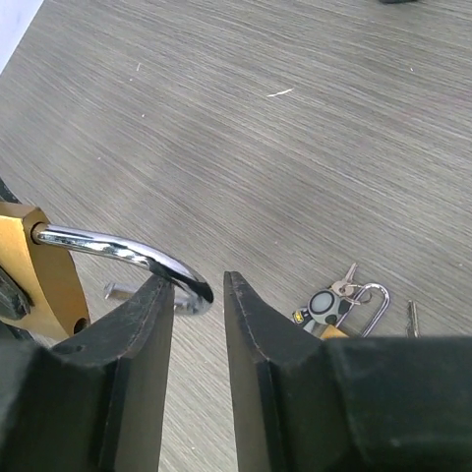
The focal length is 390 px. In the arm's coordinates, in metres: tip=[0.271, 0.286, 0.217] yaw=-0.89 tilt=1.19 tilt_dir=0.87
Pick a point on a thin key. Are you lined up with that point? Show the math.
Thin key: at (343, 287)
Going straight down, the gripper lands at: (196, 282)
Offset right in the image ≈ 0.036 m
Offset up in the image ≈ 0.019 m
Image right, in the arm's axes = (cos(yaw), sin(yaw)) = (cos(-0.89), sin(-0.89)) = (0.629, -0.777)
Image up, in the arm's axes = (-sin(yaw), cos(yaw)) = (0.777, 0.629)
Move = offset right × image right + offset up × image up = 0.036 × (0.629, -0.777) + 0.019 × (0.777, 0.629) = (0.037, -0.016) m
New position = tip + move = (0.271, 0.286) + (0.037, -0.016) = (0.308, 0.270) m
Length of the move = √(0.037² + (-0.016)²) = 0.040 m
Lined up (within 0.02 m)? 0.040 ≥ 0.02, so no
